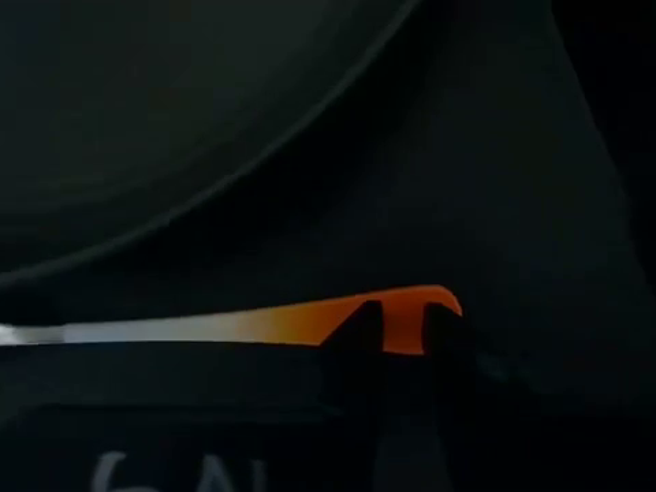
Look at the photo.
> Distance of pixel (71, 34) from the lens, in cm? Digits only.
13.3
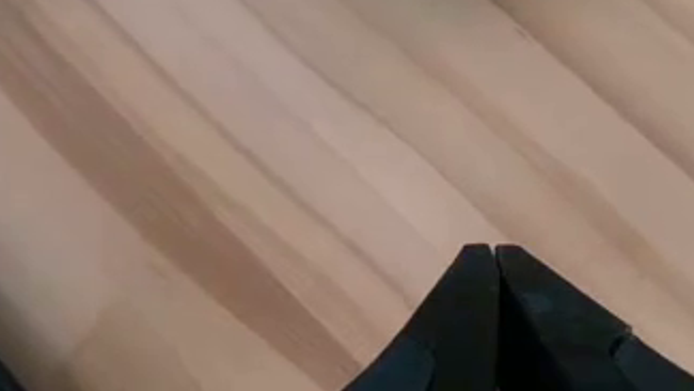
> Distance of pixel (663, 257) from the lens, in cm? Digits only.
20.2
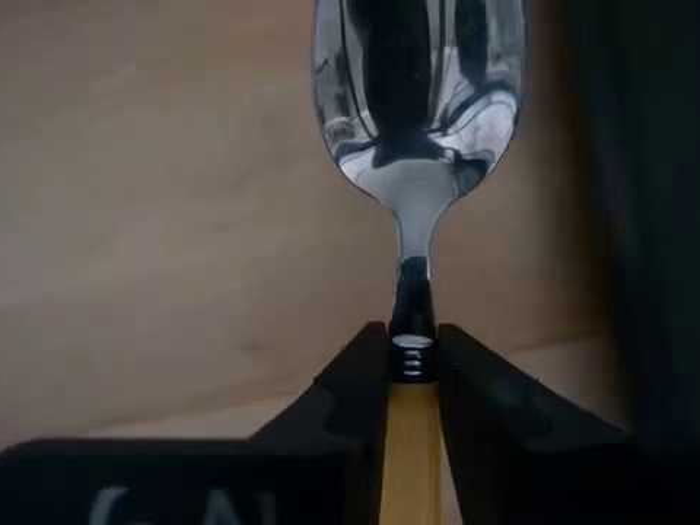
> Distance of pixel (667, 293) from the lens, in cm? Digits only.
12.9
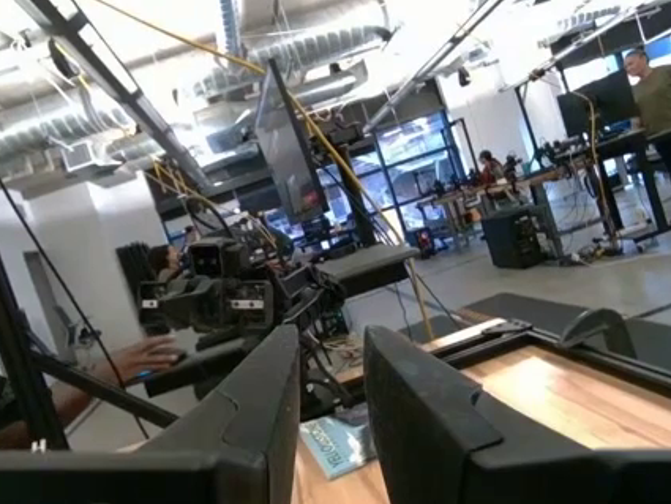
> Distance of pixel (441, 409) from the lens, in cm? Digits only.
7.2
